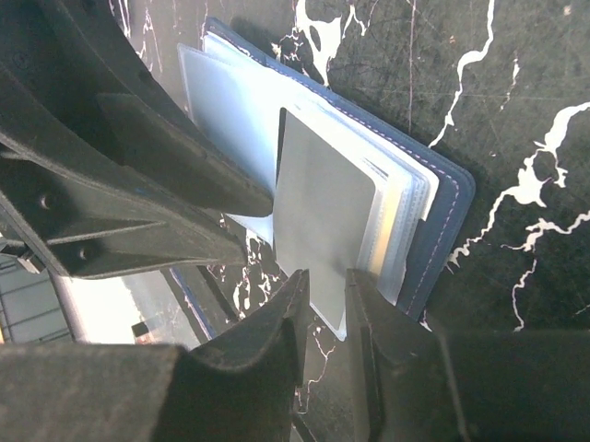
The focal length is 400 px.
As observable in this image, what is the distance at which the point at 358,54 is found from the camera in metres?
0.132

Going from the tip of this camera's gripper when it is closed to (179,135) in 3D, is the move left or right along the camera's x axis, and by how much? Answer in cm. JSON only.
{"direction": "left", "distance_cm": 6.2}

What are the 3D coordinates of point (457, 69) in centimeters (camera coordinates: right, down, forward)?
(4.4, -4.1, 10.3)

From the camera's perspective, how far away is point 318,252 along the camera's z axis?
0.167 m

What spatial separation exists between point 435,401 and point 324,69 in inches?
5.19

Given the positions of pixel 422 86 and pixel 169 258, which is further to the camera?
pixel 169 258

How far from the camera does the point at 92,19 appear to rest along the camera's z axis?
0.168 m

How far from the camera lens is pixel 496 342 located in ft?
0.105

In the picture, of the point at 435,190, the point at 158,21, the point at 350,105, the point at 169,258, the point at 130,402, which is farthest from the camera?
the point at 158,21

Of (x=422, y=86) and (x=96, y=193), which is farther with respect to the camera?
(x=96, y=193)

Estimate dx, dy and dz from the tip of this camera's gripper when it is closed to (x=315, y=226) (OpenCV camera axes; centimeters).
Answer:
(-0.4, -1.9, 1.4)

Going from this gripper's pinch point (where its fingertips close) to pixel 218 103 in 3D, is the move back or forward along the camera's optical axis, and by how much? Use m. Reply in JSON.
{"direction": "forward", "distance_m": 0.044}

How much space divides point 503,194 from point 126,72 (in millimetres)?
156

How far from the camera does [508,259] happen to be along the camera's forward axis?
0.352 ft

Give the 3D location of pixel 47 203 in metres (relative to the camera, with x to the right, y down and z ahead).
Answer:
(-0.098, -0.007, 0.168)

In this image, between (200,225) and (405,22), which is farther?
(200,225)

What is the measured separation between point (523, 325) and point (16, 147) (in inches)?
6.72

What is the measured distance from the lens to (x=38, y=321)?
242.8 cm

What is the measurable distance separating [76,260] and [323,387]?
14.9 cm

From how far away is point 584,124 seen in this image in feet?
0.268

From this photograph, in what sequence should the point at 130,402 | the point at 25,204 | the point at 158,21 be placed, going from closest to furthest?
1. the point at 130,402
2. the point at 25,204
3. the point at 158,21

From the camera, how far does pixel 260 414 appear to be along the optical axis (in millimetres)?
58

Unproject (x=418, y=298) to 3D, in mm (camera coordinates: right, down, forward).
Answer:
(43, 27, 134)

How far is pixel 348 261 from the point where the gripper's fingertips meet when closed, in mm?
10

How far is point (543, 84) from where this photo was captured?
8.6cm

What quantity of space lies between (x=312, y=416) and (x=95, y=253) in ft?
0.566

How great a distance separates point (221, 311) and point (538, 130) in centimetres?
32.7
